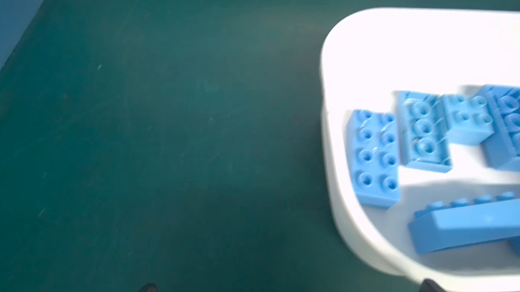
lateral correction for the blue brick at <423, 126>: right
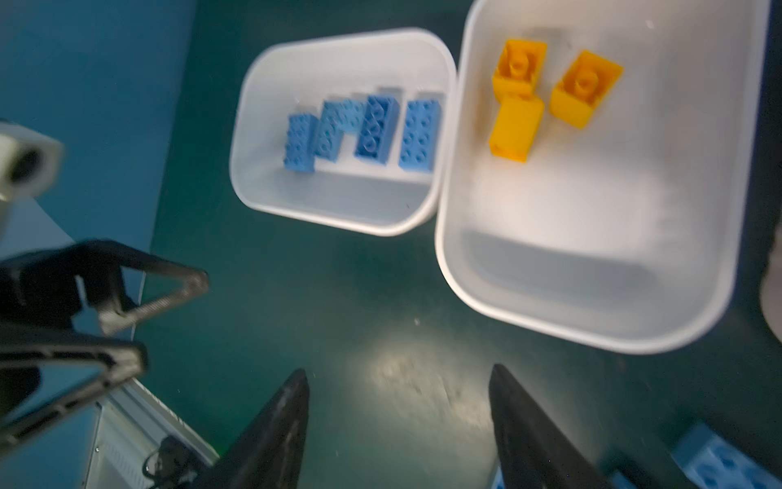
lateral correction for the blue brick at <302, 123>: left
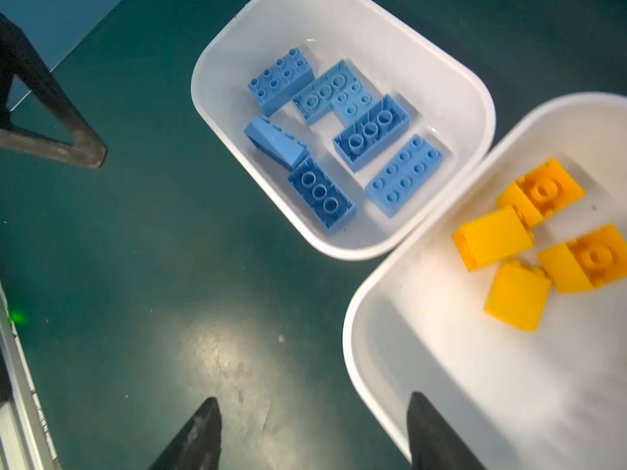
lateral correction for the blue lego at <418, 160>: right
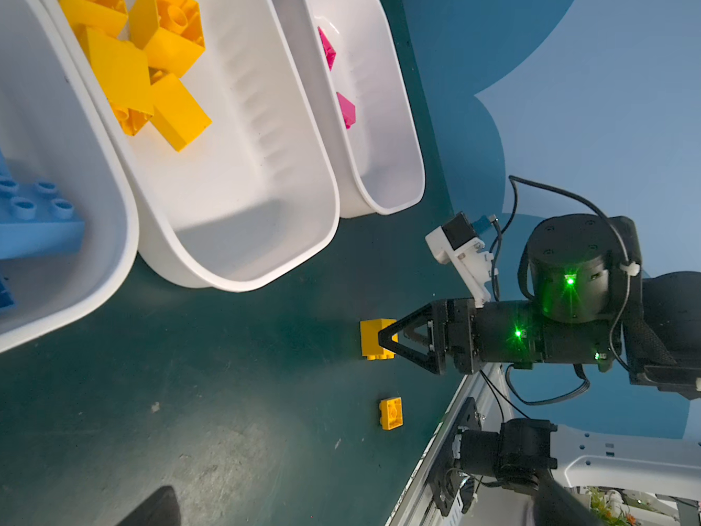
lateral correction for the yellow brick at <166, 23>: left
